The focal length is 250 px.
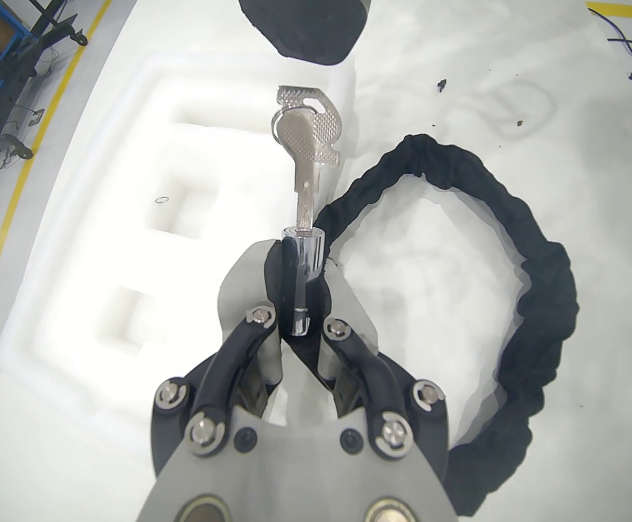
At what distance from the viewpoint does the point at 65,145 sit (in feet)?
3.87

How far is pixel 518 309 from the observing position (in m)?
0.16

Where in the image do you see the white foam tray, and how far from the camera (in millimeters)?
(61, 278), 179 millimeters

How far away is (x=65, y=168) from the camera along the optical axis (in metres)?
0.25

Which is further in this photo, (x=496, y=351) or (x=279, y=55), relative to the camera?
(x=279, y=55)

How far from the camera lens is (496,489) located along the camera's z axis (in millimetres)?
134

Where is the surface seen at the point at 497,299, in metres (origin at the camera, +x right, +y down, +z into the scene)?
(0.121, 0.026, 0.168)

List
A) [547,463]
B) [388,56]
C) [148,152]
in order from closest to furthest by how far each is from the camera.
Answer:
[547,463], [148,152], [388,56]

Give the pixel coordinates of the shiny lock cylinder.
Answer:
(308, 245)

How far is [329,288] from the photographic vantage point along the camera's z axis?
111mm

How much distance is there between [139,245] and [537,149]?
1.050 feet

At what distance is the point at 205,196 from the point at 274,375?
163mm

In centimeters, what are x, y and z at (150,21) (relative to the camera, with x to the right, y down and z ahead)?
(-23.1, -33.9, 31.2)

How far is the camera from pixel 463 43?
0.779 feet

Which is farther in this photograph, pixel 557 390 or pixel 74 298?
pixel 74 298

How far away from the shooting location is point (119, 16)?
1509mm

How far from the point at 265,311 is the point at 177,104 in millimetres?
232

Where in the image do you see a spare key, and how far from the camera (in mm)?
(294, 96), 97 mm

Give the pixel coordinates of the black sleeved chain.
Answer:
(533, 278)

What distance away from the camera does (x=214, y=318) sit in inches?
6.01

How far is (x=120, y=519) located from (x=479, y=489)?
9.33 inches
